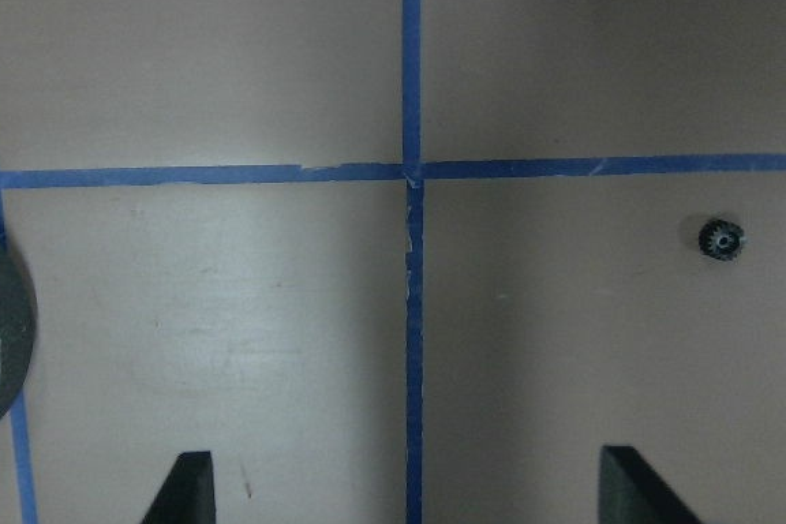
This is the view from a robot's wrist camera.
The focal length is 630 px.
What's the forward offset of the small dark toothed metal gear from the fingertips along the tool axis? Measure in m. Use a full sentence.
Ignoring sideways offset, the small dark toothed metal gear is ahead of the fingertips along the tool axis by 0.204 m.
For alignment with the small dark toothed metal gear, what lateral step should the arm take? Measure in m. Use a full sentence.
The lateral shift required before the jaws line up with the small dark toothed metal gear is 0.194 m right.
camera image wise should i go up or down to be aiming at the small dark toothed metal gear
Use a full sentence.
To face the small dark toothed metal gear head-on, the arm should shift in its camera frame up.
